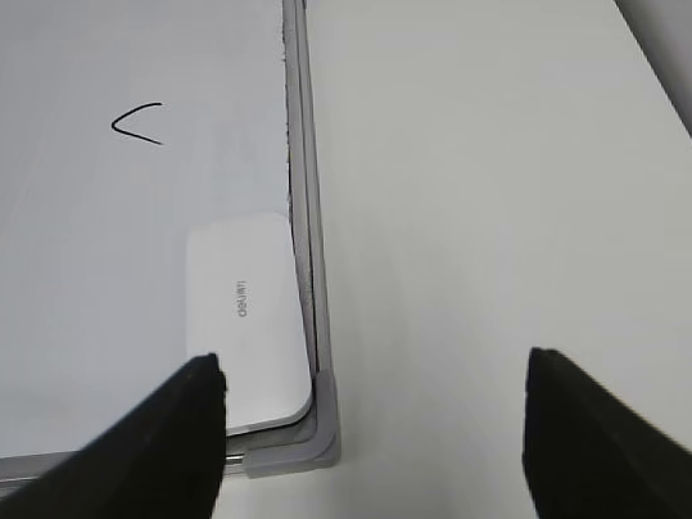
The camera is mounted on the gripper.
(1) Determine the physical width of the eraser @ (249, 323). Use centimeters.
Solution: about 6 centimeters
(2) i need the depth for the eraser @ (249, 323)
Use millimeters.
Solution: about 341 millimeters
